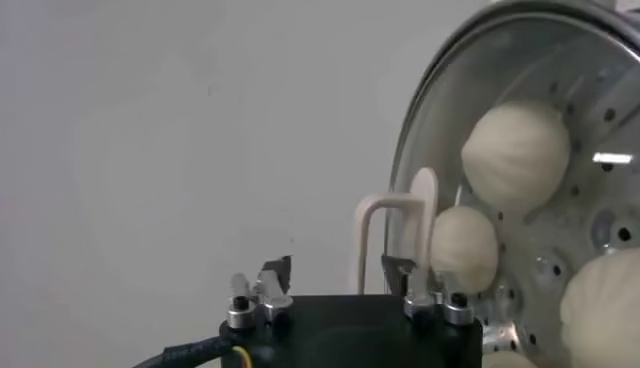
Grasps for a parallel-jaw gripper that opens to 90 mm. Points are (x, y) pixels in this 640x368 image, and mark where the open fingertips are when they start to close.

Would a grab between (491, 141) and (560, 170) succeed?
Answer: Yes

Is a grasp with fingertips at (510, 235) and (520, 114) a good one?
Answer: No

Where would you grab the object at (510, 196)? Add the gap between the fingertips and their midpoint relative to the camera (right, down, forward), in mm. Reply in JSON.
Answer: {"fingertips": [[499, 215], [531, 91]], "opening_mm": 87, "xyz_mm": [132, -22, 223]}

